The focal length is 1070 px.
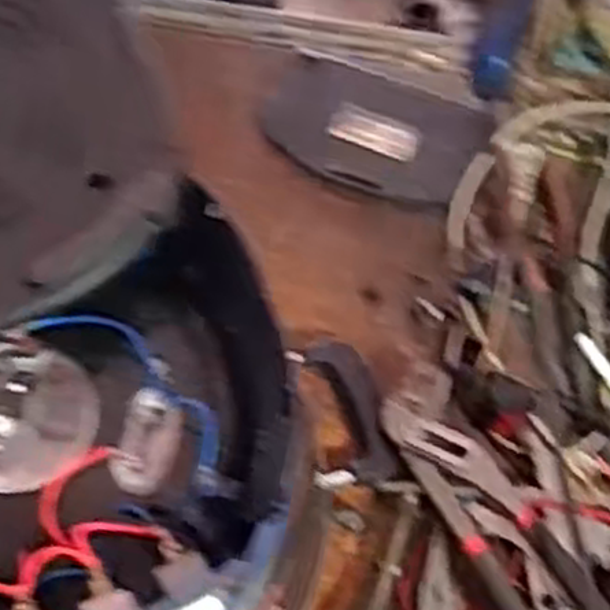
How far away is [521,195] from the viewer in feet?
2.506

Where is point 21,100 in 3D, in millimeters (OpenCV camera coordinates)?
(-143, -102, 547)

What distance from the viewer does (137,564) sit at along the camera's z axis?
483 millimetres

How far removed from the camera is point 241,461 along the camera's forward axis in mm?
522

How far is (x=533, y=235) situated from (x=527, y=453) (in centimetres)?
17.2

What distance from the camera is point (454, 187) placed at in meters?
0.771

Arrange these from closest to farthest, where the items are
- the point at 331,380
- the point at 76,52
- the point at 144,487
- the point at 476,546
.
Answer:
the point at 144,487 < the point at 76,52 < the point at 476,546 < the point at 331,380

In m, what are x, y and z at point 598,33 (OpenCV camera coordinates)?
(0.179, -0.165, 0.674)

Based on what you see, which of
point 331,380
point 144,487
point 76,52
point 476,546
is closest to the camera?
point 144,487

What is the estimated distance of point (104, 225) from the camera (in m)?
0.492

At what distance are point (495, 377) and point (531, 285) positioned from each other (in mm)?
72

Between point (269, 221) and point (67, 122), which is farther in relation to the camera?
point (269, 221)

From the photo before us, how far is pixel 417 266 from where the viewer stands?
0.751m

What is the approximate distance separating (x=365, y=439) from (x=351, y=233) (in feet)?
0.515

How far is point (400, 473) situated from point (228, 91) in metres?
0.310

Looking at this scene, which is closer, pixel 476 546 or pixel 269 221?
pixel 476 546

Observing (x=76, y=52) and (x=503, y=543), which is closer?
(x=76, y=52)

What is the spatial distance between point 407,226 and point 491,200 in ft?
0.200

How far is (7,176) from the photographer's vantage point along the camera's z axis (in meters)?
0.524

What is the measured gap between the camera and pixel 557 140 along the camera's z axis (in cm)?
80.1

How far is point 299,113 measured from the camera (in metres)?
0.791

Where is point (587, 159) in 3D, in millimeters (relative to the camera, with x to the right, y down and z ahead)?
(206, -105, 796)

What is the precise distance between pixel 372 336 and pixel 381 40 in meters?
0.268
